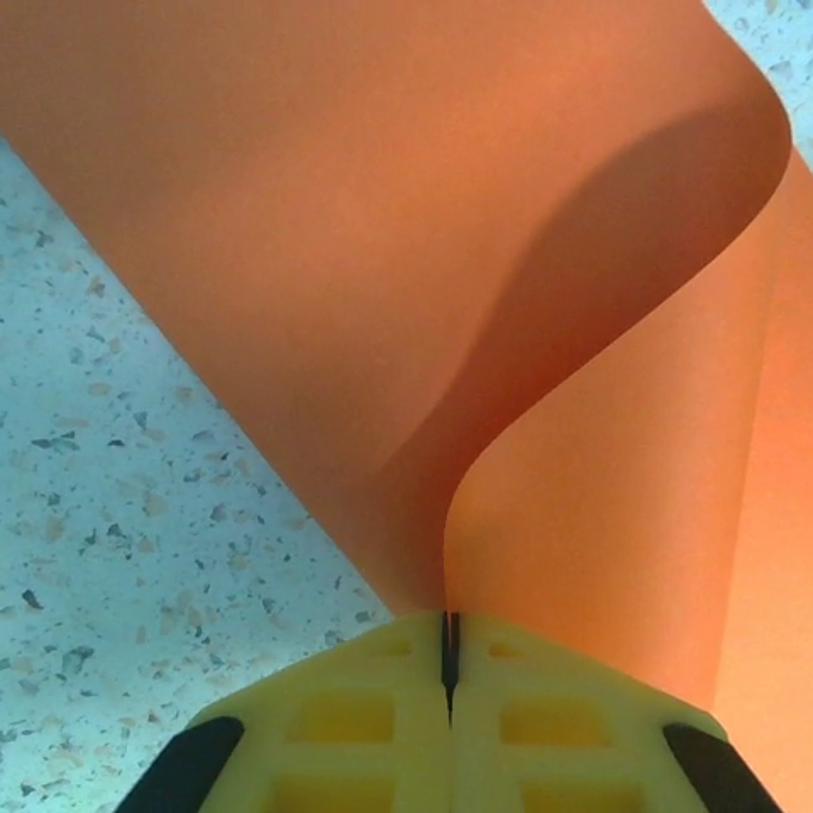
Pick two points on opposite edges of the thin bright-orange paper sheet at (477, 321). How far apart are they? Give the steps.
Real size ≈ 9.6 cm
Edges: (285, 478), (767, 86)
Size in the image = √((767 - 285)² + (478 - 86)²) = 621 px
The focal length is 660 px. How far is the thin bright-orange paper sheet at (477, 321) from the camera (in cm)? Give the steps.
Depth = focal length × real size / size in the image = 660 × 9.6 / 621 = 10.2 cm
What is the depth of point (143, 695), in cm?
10.7
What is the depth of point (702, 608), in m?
0.103
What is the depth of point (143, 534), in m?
0.104
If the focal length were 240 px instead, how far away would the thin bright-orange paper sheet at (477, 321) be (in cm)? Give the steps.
Depth = focal length × real size / size in the image = 240 × 9.6 / 621 = 3.7 cm
